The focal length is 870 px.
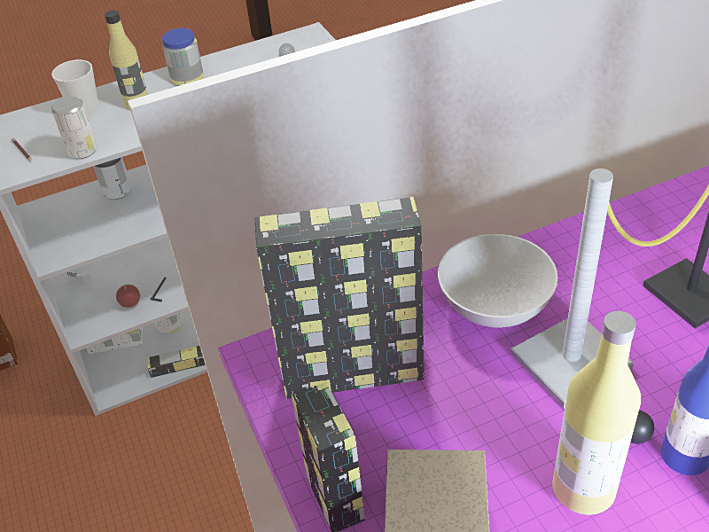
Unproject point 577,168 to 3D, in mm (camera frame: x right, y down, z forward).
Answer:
(407, -179, 1582)

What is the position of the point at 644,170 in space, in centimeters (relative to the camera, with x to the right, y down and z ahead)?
(55.9, -18.4, 166.9)

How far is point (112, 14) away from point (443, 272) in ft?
3.416

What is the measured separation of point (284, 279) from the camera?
1.032 metres

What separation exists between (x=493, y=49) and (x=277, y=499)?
3.469ft

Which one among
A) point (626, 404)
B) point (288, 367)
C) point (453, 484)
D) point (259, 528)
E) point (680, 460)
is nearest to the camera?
point (626, 404)

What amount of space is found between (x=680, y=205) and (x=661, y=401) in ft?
1.347

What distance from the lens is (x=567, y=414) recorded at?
3.118ft

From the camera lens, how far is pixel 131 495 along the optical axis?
2.190 m

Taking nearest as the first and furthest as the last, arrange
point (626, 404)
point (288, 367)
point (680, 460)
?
point (626, 404) < point (680, 460) < point (288, 367)

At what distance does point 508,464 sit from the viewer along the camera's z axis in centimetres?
109.3

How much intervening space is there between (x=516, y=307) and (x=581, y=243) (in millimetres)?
255

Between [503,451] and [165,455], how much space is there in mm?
1374

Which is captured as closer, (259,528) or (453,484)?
(453,484)

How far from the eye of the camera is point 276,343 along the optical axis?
110.8 centimetres

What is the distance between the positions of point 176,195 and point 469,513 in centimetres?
61.1

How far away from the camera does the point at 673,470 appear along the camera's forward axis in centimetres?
107.1

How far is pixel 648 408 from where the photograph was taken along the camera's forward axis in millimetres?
1139

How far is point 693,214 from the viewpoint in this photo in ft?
3.715

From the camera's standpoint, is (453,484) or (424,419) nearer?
(453,484)

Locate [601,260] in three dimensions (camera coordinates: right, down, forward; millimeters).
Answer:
(382, -9, 1341)

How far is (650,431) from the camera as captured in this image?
1.077 meters
